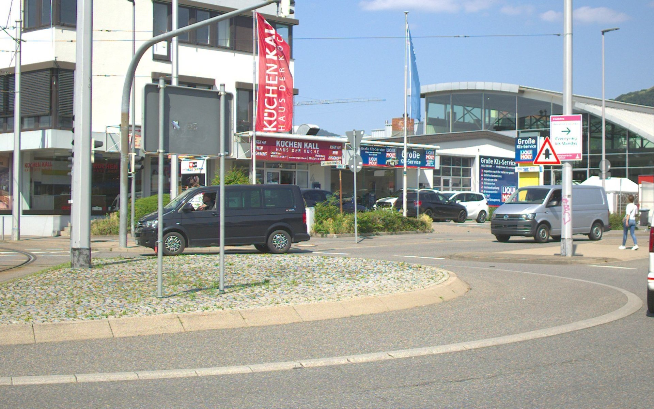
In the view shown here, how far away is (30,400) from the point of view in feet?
27.7

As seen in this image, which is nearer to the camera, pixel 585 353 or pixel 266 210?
pixel 585 353

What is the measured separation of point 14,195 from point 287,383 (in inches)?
1729

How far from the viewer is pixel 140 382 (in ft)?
30.8

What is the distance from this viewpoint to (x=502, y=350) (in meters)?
11.4

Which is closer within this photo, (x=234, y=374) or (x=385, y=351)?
(x=234, y=374)

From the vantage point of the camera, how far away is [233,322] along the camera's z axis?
41.3 ft

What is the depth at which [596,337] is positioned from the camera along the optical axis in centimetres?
1248

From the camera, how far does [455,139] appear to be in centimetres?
6693

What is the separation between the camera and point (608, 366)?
10456 millimetres

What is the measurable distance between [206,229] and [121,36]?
67.5 ft

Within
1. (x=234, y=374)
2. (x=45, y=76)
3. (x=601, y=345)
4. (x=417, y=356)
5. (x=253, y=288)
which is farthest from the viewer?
(x=45, y=76)

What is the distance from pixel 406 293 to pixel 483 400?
6422 millimetres

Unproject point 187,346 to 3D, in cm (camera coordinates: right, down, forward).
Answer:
(-132, 139, 1123)

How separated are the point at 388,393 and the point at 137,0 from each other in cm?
4409

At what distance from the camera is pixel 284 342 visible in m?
11.4

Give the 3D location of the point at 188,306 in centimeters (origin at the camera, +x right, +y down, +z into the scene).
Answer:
(-156, 121, 1339)

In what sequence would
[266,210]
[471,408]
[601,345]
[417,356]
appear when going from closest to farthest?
[471,408] → [417,356] → [601,345] → [266,210]

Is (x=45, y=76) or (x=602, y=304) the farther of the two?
(x=45, y=76)

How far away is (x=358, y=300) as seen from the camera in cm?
1411

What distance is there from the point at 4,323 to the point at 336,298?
168 inches

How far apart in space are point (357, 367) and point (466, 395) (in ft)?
4.89

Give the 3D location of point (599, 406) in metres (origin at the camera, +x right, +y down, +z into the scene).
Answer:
(2.00, 1.49, 8.51)
